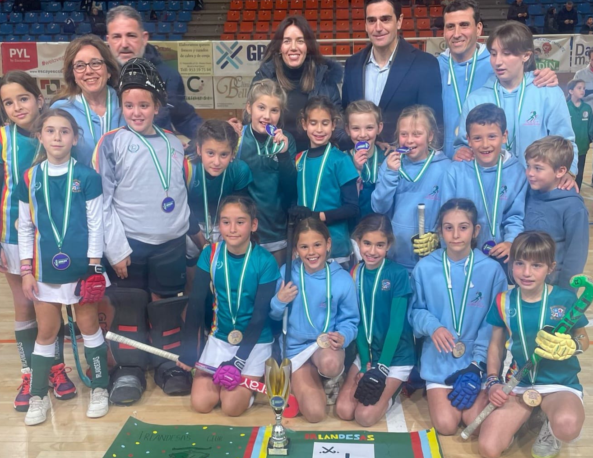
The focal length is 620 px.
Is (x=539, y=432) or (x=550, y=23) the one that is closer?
(x=539, y=432)

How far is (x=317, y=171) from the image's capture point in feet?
9.70

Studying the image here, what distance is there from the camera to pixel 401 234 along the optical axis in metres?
2.93

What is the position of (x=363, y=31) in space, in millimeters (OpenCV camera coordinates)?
(919, -2728, 8619)

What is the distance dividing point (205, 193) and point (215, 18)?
32.4 feet

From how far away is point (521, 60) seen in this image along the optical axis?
289 cm

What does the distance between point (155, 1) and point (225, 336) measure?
10994 millimetres

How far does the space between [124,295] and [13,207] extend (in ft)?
2.07

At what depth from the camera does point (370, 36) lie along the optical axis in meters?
3.04

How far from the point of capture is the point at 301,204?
302cm

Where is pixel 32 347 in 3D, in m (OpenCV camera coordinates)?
(-1.27, 0.57, 2.99)

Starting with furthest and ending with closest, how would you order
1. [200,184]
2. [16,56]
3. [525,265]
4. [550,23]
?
[550,23] > [16,56] > [200,184] > [525,265]

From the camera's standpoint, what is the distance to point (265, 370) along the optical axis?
273 cm

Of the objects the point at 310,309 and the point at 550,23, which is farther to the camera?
the point at 550,23

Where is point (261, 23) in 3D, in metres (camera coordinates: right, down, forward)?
(-0.60, -3.55, 10.78)

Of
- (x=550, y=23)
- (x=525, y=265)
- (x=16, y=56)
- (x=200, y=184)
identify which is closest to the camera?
(x=525, y=265)

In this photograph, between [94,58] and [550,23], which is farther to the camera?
[550,23]

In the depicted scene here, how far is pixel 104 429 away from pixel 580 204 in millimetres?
2284

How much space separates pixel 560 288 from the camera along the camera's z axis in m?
2.52

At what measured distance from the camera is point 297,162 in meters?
3.01

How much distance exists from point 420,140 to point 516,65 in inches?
22.4

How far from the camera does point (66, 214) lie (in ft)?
8.71

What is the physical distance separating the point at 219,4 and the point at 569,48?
23.2ft
